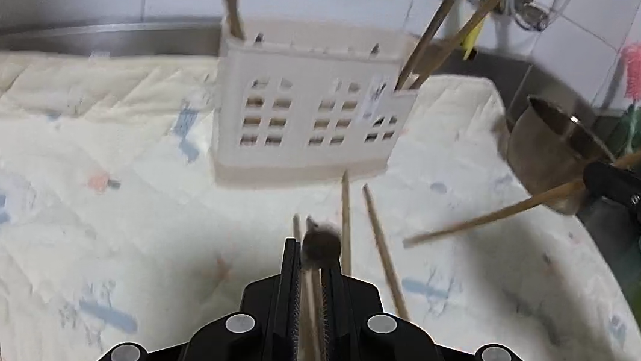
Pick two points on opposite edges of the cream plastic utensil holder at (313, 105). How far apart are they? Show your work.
Physical span ~ 15.3 cm
Edge pixels: (313, 180), (320, 23)
Span in pixels = sqrt((320 - 313)**2 + (180 - 23)**2) = 157 px
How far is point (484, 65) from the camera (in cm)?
54.6
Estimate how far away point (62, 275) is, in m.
0.223
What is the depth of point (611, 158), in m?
0.441
